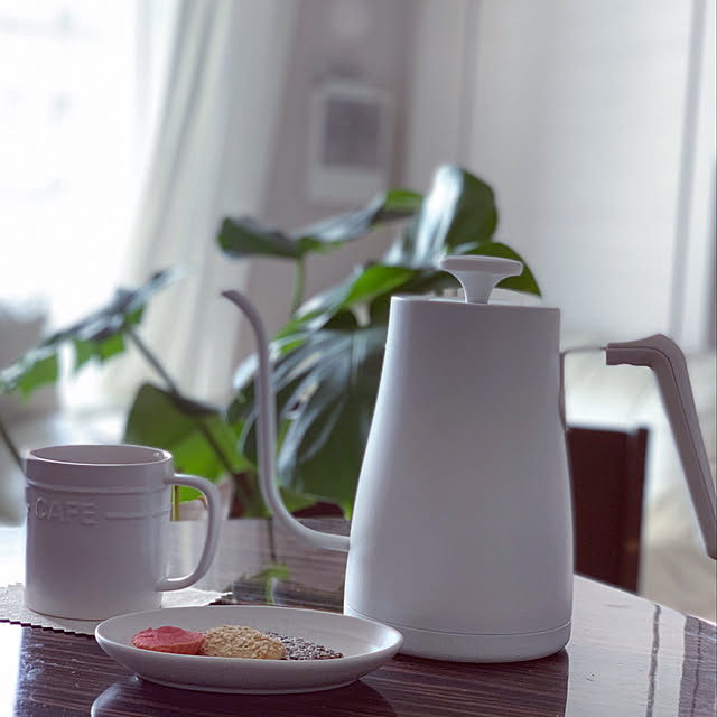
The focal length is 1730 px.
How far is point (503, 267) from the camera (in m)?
0.966
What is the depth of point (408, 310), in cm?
97.2
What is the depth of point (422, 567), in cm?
95.3
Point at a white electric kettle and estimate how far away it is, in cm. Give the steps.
Pixel: (473, 472)
Opposite edges: (436, 657), (517, 263)
Apparent span = sqrt((517 - 436)**2 + (657 - 263)**2) = 402 px
True span ~ 22.2 cm
Depth = focal length * true span / apparent span = 1730 * 22.2 / 402 = 95.5 cm
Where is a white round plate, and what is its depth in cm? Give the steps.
Pixel: (252, 672)
Opposite edges: (100, 645), (398, 650)
Apparent span = sqrt((398 - 100)**2 + (650 - 645)**2) = 298 px
True span ~ 15.2 cm
Depth = focal length * true span / apparent span = 1730 * 15.2 / 298 = 88.2 cm
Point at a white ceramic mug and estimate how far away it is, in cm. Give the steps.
Pixel: (104, 529)
Opposite edges: (33, 607), (169, 455)
Apparent span = sqrt((169 - 33)**2 + (607 - 455)**2) = 204 px
True span ~ 11.7 cm
Depth = focal length * true span / apparent span = 1730 * 11.7 / 204 = 99.2 cm
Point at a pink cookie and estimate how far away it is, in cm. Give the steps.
Pixel: (168, 640)
Opposite edges: (132, 638), (203, 641)
Apparent span = sqrt((203 - 132)**2 + (641 - 638)**2) = 71 px
True span ~ 3.7 cm
Depth = focal length * true span / apparent span = 1730 * 3.7 / 71 = 90.2 cm
